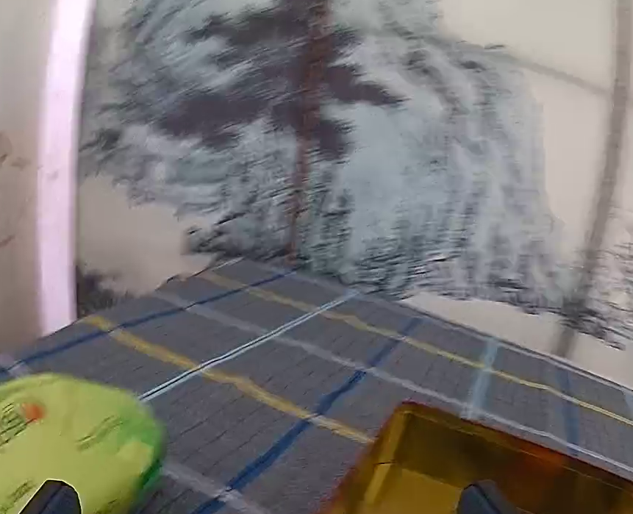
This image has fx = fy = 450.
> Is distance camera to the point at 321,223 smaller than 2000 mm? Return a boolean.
True
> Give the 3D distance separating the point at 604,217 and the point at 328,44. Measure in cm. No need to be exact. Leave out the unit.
51
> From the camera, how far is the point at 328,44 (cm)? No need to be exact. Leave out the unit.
68
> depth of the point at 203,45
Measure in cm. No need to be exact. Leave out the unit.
73
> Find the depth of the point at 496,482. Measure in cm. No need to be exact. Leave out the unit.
23
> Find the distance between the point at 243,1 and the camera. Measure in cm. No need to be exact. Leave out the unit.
69
